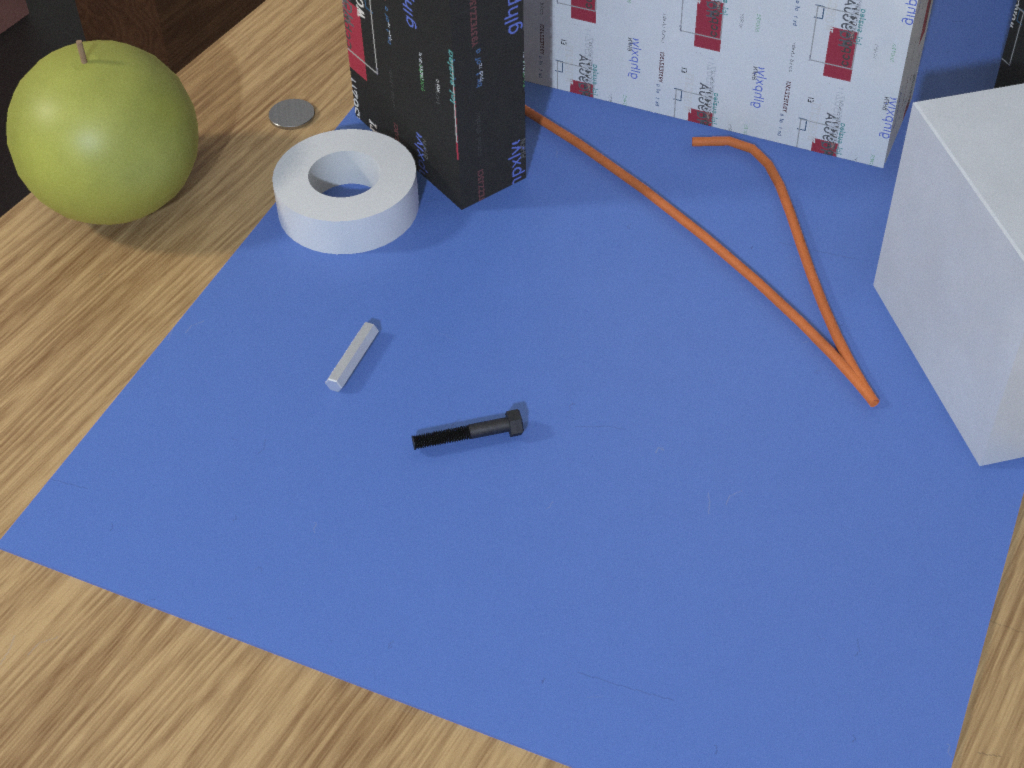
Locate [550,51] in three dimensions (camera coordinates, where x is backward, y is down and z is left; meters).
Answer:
(-0.718, -0.158, -0.018)

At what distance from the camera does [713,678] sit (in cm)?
51.0

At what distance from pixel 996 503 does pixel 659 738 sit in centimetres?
16.2

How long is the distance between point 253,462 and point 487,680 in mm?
133

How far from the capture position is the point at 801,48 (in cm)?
66.1

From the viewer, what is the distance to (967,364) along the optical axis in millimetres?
562

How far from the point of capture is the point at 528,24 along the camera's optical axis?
0.712 meters

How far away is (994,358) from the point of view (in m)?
0.540

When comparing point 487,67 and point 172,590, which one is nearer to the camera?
point 172,590

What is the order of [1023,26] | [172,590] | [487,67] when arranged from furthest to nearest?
[1023,26] > [487,67] > [172,590]

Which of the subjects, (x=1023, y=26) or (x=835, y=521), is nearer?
(x=835, y=521)

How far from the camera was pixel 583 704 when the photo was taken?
1.653 ft

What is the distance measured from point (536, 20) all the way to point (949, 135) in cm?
23.1

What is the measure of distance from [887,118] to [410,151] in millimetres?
214

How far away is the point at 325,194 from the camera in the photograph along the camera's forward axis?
68.4 cm

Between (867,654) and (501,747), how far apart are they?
5.09 inches

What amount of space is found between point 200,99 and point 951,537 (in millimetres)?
413

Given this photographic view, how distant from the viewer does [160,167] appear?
638mm

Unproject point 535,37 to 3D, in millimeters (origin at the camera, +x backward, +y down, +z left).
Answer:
(-716, -165, -11)

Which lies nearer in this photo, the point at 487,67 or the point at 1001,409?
the point at 1001,409

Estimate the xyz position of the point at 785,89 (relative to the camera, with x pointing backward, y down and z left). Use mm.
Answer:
(-679, -133, -123)

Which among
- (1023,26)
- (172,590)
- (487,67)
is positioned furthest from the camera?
(1023,26)

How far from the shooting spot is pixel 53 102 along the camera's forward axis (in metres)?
0.622
